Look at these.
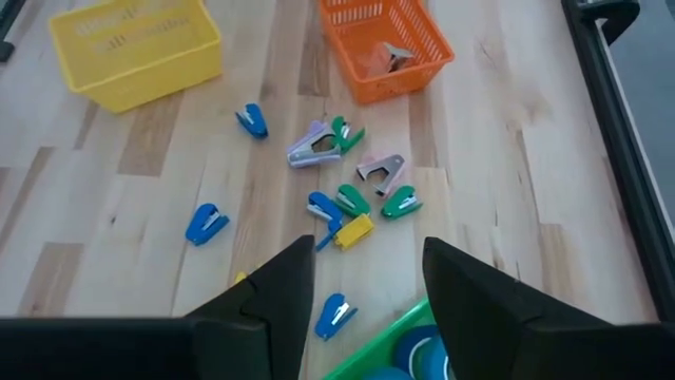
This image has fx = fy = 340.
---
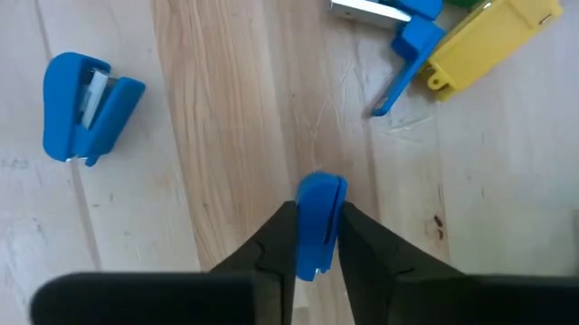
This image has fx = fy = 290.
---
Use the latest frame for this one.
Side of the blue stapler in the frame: left.
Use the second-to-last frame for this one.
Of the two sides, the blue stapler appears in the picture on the left.
